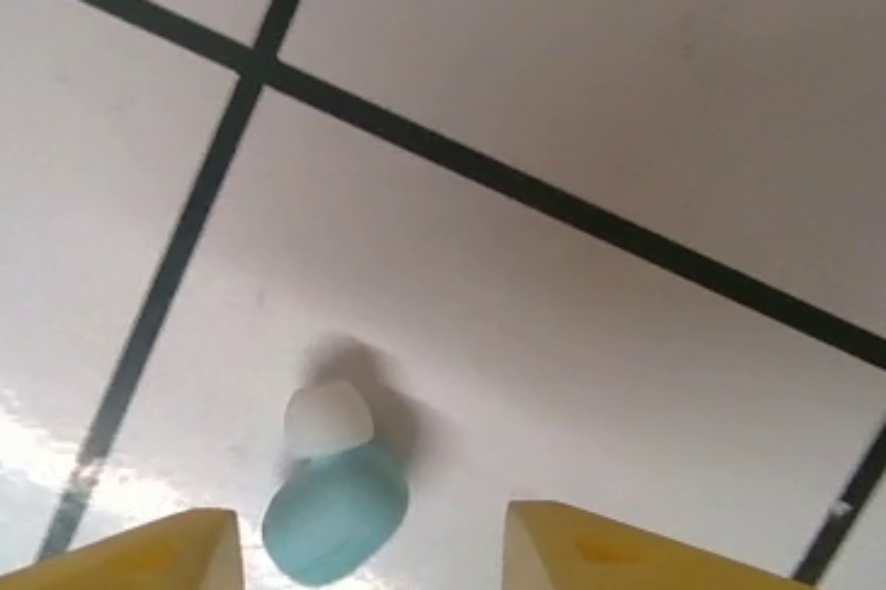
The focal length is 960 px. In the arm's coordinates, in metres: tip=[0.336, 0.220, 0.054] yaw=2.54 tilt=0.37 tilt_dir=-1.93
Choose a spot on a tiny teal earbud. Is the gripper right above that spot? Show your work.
Tiny teal earbud: pixel (336, 506)
Where the gripper would land: (397, 411)
Gap right in the picture ≈ -0.008 m
Gap up in the picture ≈ -0.009 m
Picture right, in the arm's axes = (cos(yaw), sin(yaw)) = (cos(2.54), sin(2.54)) = (-0.824, 0.566)
Picture up, in the arm's axes = (-sin(yaw), cos(yaw)) = (-0.566, -0.824)
Move = gap right * picture right + gap up * picture up = -0.008 * (-0.824, 0.566) + (-0.009) * (-0.566, -0.824) = (0.012, 0.003) m
New position = tip + move = (0.336, 0.220) + (0.012, 0.003) = (0.348, 0.223) m
Distance to move = sqrt(0.012^2 + 0.003^2) = 0.012 m
Lined up (within 0.02 m)? 0.012 < 0.02, so yes
